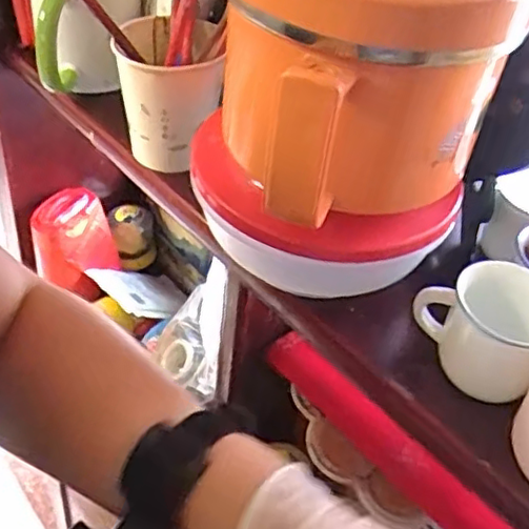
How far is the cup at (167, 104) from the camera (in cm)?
44.7
